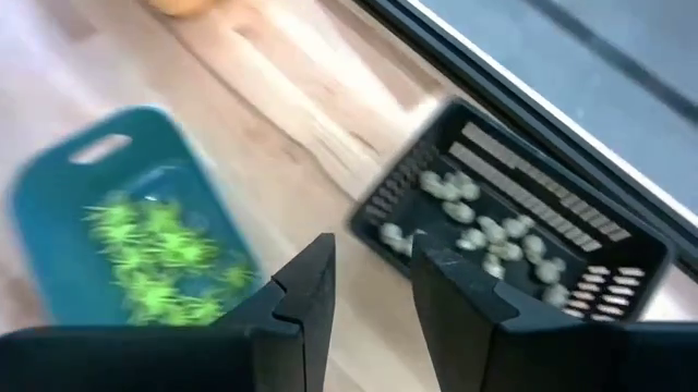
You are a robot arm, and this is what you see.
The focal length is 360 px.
> Locate the black basket at (616, 252) first; is the teal bin at (148, 170) on its left or right side in the image?
Left.
> Judging by the image, which way, down or up, should the teal bin at (148, 170) go to reach the black basket at (616, 252)?
Down.
